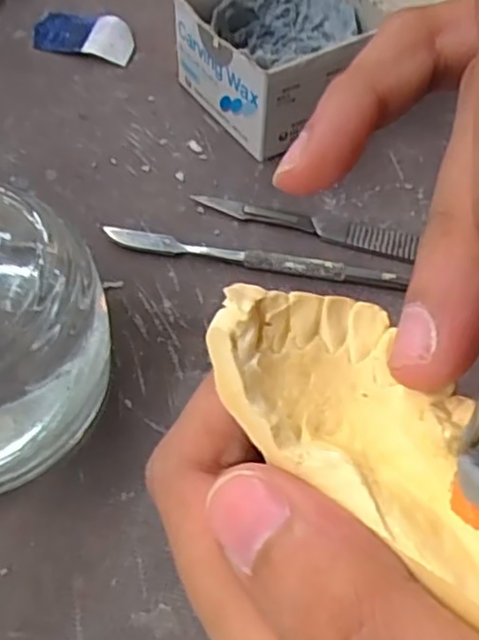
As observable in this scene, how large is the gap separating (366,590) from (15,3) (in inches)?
11.09

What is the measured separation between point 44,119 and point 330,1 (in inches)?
4.35

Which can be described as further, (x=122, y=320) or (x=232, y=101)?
(x=232, y=101)

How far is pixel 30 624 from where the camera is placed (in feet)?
0.469

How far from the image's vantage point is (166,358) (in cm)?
18.6

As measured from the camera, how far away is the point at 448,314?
91 mm

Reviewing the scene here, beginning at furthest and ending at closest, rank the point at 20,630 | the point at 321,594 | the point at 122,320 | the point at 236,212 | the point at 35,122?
the point at 35,122 → the point at 236,212 → the point at 122,320 → the point at 20,630 → the point at 321,594

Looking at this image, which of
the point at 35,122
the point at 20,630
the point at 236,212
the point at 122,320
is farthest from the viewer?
the point at 35,122

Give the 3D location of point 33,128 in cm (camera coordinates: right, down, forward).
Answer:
(-7.3, -6.8, 23.8)

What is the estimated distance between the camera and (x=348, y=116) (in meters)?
0.109

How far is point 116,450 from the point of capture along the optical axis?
169 millimetres

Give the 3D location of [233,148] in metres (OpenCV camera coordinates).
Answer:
(-0.002, -0.060, 0.236)

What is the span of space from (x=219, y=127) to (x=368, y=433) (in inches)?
6.51

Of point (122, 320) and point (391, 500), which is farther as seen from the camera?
point (122, 320)

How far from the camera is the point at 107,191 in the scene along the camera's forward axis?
0.731 ft

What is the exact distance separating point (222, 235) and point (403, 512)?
0.447 feet

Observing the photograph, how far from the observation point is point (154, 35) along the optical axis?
0.891 ft

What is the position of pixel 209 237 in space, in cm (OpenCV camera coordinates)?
(-1.0, -2.6, 21.2)

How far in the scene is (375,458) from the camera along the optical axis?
4.02 inches

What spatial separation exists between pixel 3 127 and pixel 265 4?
0.344 feet

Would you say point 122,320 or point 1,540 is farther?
point 122,320

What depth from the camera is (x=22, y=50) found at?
265mm

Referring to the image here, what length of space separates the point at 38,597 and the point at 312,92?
0.556 feet
